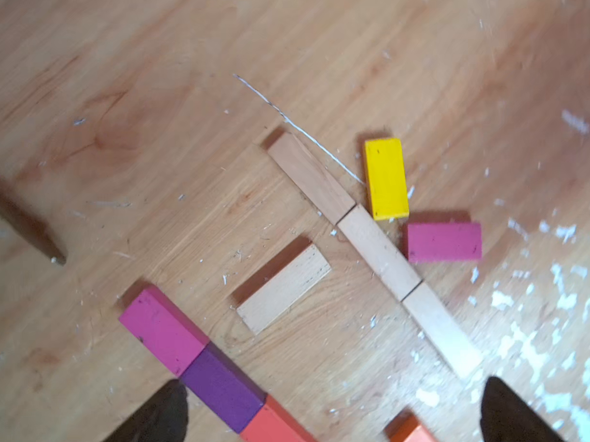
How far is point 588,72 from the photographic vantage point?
251 millimetres

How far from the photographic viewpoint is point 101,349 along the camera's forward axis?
27.2 centimetres

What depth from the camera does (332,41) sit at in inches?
10.37

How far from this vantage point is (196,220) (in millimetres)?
269

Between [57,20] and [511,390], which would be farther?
[57,20]

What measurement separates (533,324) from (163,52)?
370 mm

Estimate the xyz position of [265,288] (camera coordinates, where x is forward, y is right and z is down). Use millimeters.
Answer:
(252, -21, 47)

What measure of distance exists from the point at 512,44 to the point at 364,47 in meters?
0.129

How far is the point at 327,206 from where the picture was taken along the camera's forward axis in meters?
0.252

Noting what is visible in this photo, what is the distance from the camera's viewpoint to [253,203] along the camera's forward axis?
266mm

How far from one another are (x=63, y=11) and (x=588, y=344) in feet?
1.643

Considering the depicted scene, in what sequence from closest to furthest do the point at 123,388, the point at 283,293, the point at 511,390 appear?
the point at 511,390, the point at 283,293, the point at 123,388

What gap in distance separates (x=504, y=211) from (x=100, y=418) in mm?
356

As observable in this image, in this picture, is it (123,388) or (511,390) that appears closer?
(511,390)

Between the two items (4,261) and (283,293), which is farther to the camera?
(4,261)

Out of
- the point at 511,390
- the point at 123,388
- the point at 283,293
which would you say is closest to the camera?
the point at 511,390

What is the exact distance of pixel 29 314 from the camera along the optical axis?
27.4cm

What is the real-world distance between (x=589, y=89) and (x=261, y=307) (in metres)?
0.329

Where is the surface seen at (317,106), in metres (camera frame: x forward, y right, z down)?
(0.264, 0.020, -0.089)

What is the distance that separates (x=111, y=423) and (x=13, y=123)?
228 mm

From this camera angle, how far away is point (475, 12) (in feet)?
0.842

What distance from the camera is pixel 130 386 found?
0.271 meters

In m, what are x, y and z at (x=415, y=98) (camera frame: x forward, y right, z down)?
(0.259, 0.102, -0.097)
